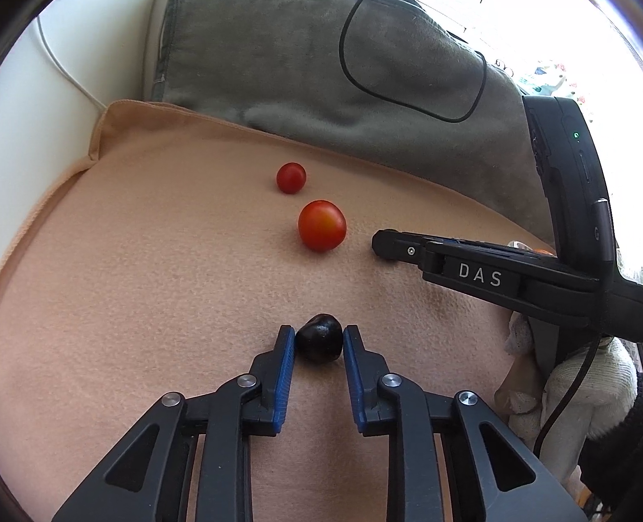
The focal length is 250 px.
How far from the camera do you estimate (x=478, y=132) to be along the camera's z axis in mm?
214

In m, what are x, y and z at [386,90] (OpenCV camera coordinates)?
(0.063, -0.166, 0.199)

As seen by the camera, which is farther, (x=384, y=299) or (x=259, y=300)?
(x=384, y=299)

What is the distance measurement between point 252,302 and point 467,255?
107 millimetres

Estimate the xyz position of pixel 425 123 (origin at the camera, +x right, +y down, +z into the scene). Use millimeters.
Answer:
(109, -144, 219)

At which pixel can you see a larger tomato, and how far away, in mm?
(321, 225), 156 mm

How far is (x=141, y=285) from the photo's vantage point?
0.111 meters

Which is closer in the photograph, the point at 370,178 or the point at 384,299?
the point at 384,299

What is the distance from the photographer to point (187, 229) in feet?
0.474

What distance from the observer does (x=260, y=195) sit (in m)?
0.187

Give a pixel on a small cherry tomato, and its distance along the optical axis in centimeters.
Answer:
(291,178), 19.1 centimeters

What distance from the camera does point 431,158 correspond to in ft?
0.797

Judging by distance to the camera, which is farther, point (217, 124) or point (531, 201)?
point (531, 201)

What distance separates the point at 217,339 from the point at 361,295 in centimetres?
9.0

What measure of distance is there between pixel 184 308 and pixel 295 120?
20.9 cm

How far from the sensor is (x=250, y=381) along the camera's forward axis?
0.077 meters

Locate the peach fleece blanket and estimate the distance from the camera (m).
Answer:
(159, 283), 0.116 m

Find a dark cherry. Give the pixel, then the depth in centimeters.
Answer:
[319,337], 11.3 centimeters

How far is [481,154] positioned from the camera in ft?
0.761

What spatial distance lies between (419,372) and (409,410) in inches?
3.13

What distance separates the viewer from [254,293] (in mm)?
133
